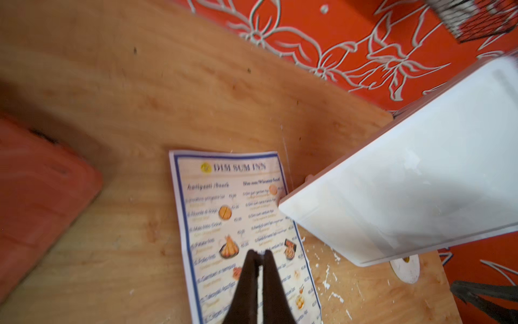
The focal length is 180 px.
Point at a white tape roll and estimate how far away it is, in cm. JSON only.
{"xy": [407, 270], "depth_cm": 44.1}
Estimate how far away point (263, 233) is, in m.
0.308
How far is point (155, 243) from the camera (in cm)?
23.4
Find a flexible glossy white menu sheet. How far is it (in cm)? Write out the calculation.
Location: (231, 189)
Opposite edges: (181, 245), (297, 230)
Apparent size = sqrt((297 - 181)**2 + (245 - 230)**2) = 117 px
Real size ~ 19.9 cm
Depth = focal length * real size / apparent size = 180 * 19.9 / 117 = 30.6 cm
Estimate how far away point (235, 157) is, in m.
0.333
